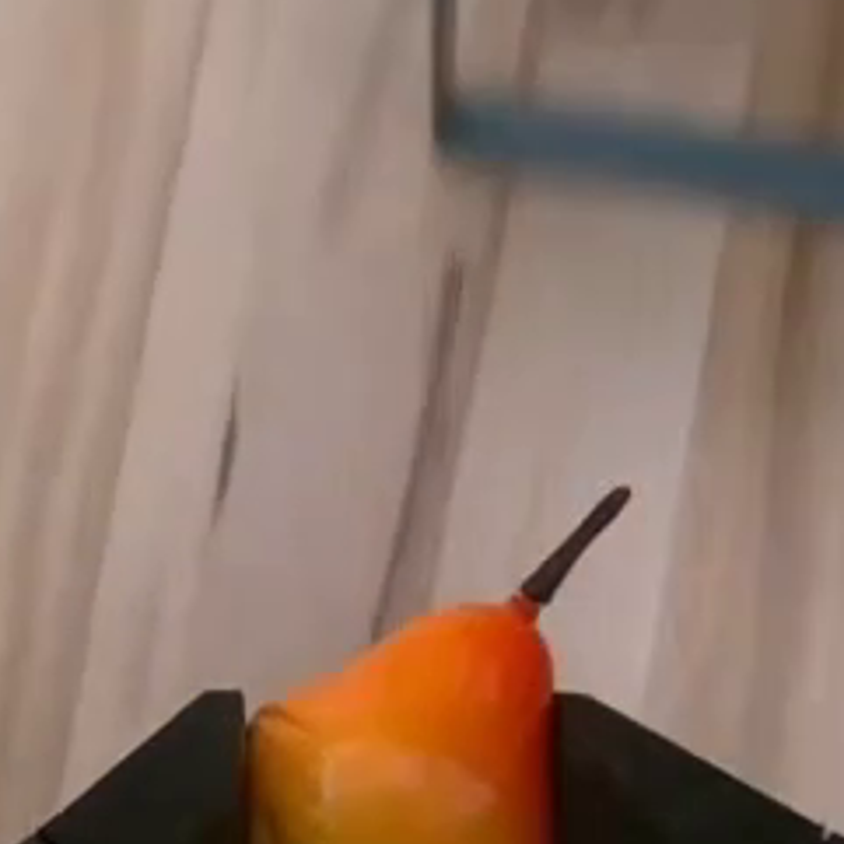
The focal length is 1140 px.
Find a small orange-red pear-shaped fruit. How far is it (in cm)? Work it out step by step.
Position in the image: (407, 814)
Edge pixels: (290, 693), (552, 743)
Size in pixels = sqrt((552 - 290)^2 + (743 - 693)^2) = 267 px
Physical size: about 2.3 cm
Depth = focal length * physical size / size in pixels = 1140 * 2.3 / 267 = 9.8 cm
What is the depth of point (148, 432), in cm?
23.5
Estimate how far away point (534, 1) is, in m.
0.23
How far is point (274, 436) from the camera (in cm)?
23.2
